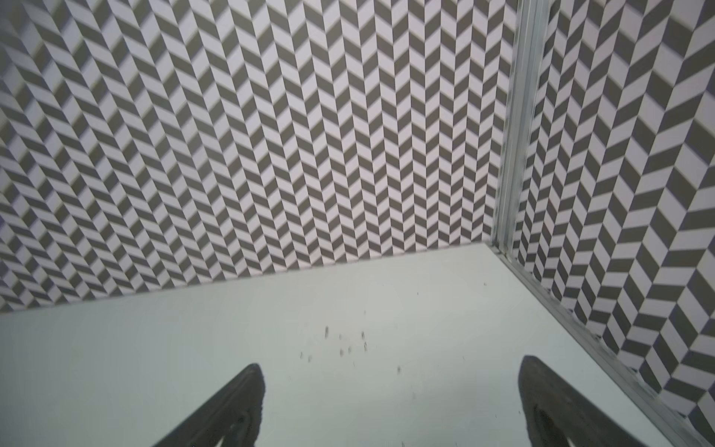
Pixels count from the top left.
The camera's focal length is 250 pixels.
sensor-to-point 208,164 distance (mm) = 416
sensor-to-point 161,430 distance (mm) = 254
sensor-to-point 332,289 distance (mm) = 420
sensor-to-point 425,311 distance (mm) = 358
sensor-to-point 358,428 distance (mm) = 238
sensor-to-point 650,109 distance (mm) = 253
